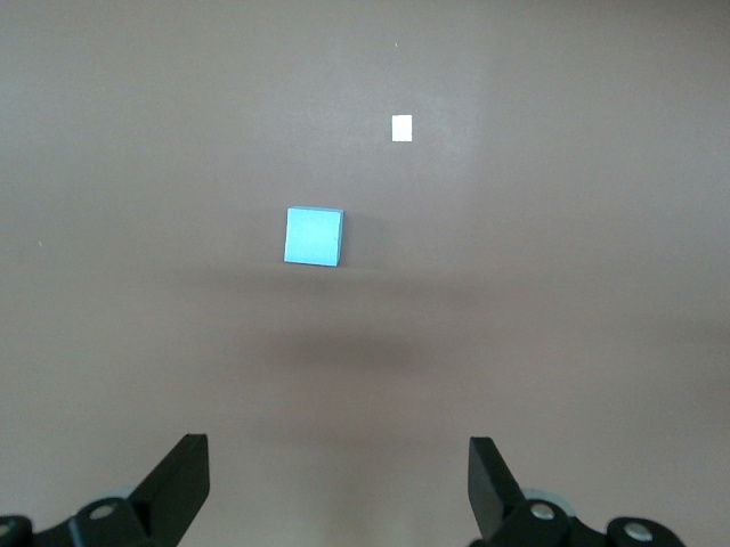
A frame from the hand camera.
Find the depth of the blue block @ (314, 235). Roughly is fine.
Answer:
Somewhere near 50 centimetres.
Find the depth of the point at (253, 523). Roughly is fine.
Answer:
Somewhere near 64 centimetres.
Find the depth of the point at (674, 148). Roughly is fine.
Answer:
Somewhere near 54 centimetres.
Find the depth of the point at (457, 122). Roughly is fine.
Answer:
Somewhere near 53 centimetres.
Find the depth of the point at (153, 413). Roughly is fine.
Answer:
Somewhere near 61 centimetres.
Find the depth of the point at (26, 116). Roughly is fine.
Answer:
Somewhere near 53 centimetres.
